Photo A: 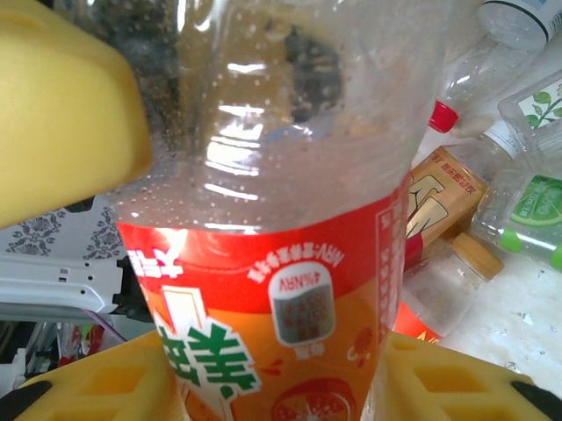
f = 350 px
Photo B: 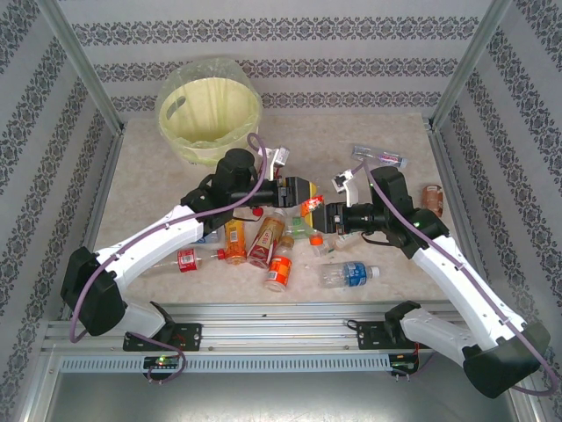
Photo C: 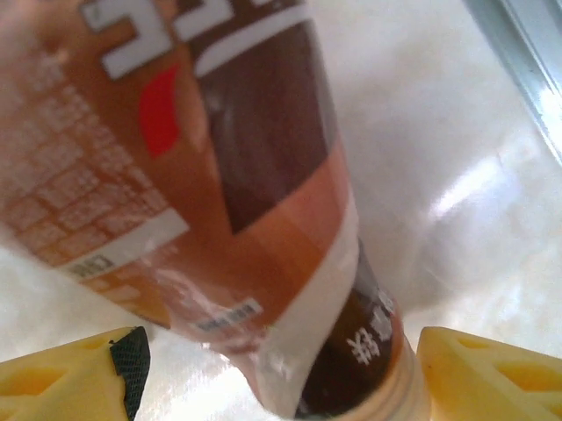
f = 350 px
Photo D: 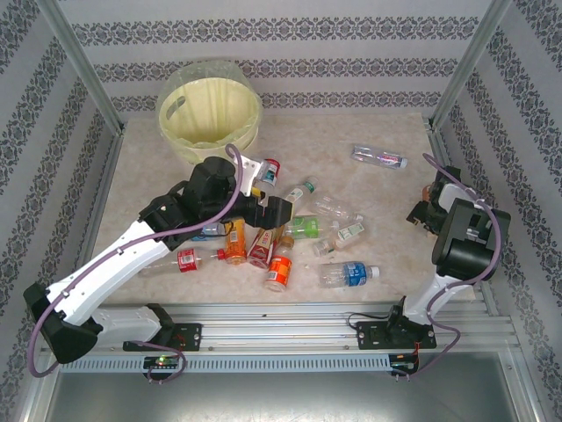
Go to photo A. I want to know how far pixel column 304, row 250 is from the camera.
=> Pixel column 304, row 250 sits 5.6 centimeters from the camera.
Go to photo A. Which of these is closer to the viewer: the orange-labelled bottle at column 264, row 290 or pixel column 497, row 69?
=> Of the orange-labelled bottle at column 264, row 290 and pixel column 497, row 69, the shallower in depth is the orange-labelled bottle at column 264, row 290.
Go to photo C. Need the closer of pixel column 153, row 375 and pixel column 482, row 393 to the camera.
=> The nearer to the camera, of pixel column 153, row 375 and pixel column 482, row 393, is pixel column 482, row 393.
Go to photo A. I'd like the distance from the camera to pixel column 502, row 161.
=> Pixel column 502, row 161 is at a depth of 26.3 centimeters.
